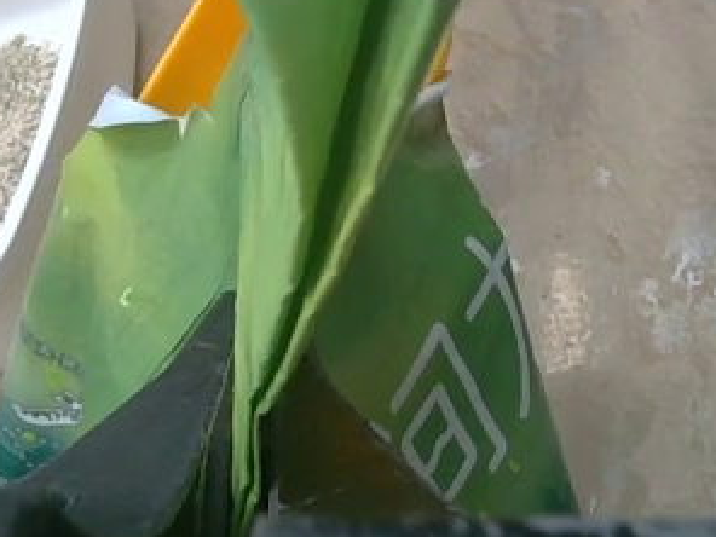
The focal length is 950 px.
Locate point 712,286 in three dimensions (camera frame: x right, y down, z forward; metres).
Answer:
(0.121, 0.005, 0.331)

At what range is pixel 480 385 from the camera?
180 millimetres

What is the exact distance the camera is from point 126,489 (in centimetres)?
7.9

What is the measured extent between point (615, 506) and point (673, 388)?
4.3 cm

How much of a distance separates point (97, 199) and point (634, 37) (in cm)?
26.2

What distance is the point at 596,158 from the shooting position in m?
0.37

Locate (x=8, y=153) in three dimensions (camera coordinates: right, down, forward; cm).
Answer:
(-19.0, -6.2, 50.0)

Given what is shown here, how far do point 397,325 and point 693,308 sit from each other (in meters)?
0.20

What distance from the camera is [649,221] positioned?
0.35m

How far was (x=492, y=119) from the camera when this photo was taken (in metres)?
0.40

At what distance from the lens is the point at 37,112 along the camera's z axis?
51.1cm

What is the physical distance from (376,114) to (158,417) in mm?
39

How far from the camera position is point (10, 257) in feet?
1.20

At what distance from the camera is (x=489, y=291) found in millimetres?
179

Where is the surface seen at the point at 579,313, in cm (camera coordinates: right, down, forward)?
(7.9, 1.5, 34.5)

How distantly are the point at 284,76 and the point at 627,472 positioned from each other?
0.25 metres

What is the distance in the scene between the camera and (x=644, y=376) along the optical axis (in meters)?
0.33
